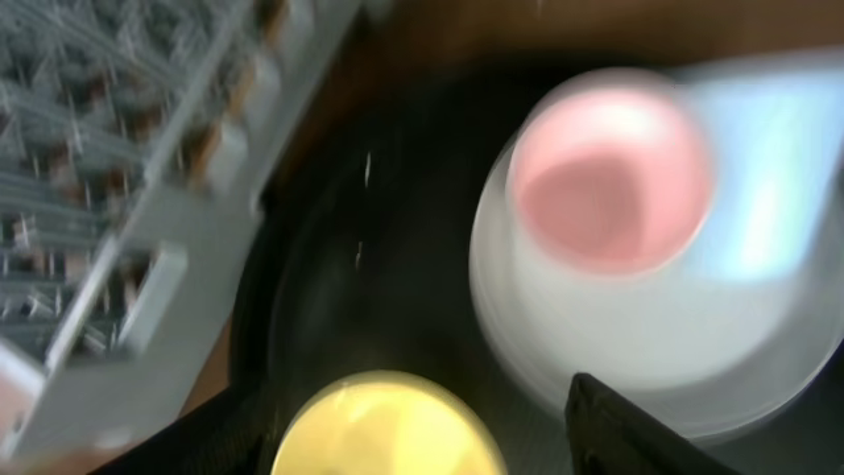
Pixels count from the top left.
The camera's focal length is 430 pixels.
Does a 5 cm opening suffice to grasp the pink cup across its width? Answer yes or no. No
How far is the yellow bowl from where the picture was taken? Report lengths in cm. About 22.6 cm
